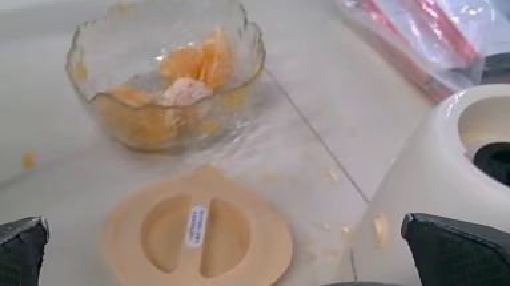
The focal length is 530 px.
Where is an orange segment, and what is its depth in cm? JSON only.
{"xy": [181, 64], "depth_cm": 52.0}
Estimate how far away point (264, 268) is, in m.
0.359
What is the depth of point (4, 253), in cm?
8.1
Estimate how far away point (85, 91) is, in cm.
48.1
